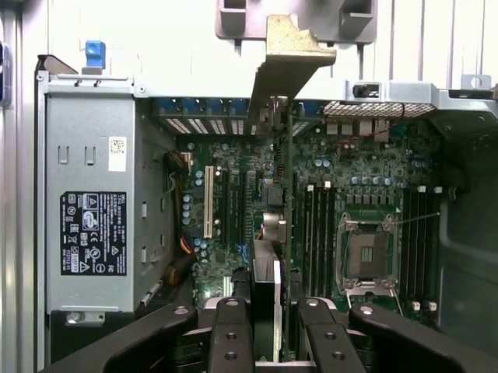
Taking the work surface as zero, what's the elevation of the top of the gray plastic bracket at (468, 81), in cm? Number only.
14.9
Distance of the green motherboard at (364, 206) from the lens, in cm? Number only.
37.8
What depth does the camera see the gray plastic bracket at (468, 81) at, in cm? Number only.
24.4
